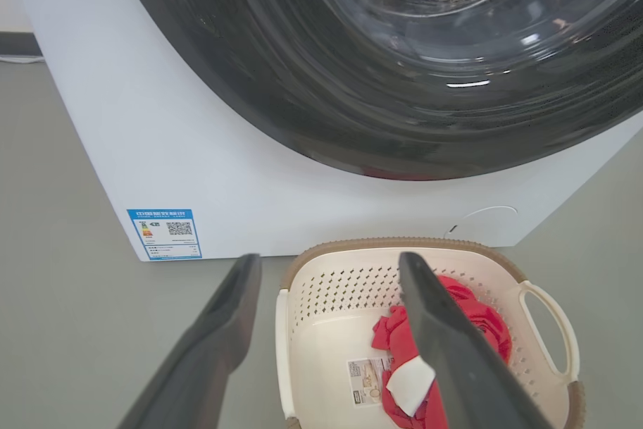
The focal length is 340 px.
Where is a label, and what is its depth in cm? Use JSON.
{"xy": [163, 225], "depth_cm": 41.1}
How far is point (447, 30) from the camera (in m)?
0.283
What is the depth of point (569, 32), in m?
0.276
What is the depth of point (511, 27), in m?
0.286
